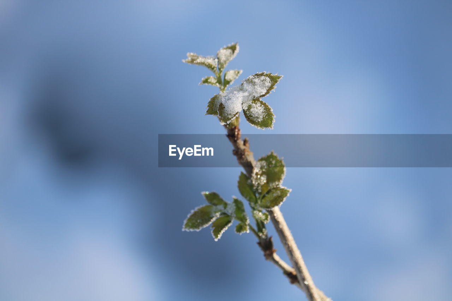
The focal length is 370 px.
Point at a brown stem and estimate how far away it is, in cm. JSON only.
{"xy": [277, 224], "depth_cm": 10.0}
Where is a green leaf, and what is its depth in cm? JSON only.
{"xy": [269, 172], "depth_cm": 9.9}
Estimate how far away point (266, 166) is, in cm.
10.0
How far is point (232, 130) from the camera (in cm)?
10.3
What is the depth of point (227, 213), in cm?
10.2
